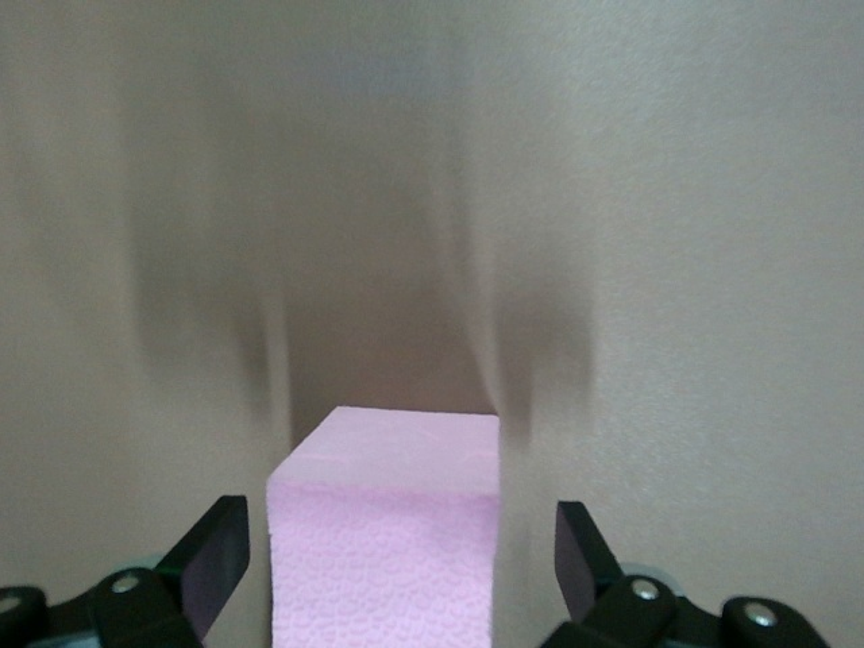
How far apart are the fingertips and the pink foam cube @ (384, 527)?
~4.3 centimetres
